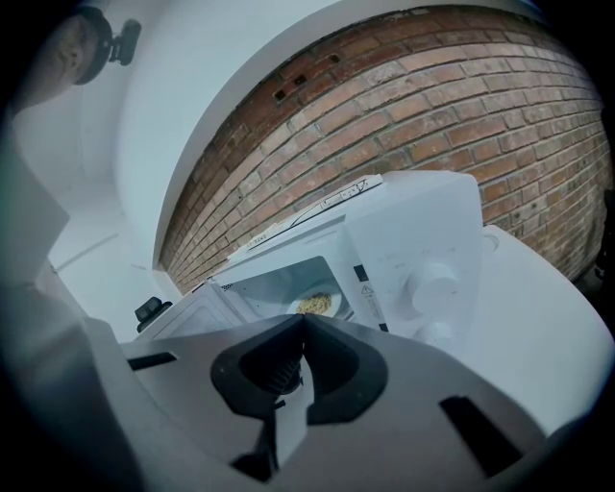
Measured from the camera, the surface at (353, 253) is 0.139 m away.
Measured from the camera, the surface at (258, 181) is 0.477 m away.
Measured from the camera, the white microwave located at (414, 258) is 0.092 m away.
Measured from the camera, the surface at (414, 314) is 0.111 m away.
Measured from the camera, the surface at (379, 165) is 0.334 m away.
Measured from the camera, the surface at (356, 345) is 0.061 m away.
